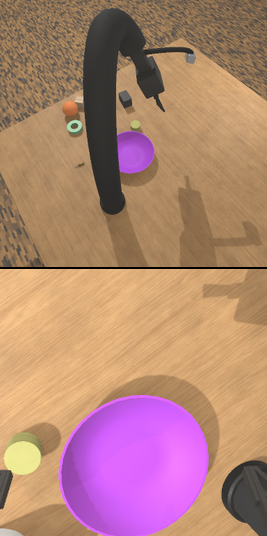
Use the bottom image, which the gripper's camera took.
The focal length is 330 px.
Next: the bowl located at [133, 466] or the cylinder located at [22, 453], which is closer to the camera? The cylinder.
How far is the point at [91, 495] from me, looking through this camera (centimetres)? 41.5 centimetres.
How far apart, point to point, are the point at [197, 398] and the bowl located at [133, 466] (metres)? 0.123 metres.
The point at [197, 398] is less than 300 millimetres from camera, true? No.
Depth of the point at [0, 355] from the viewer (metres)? 0.358 metres.
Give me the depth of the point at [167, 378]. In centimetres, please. 41.7 centimetres.
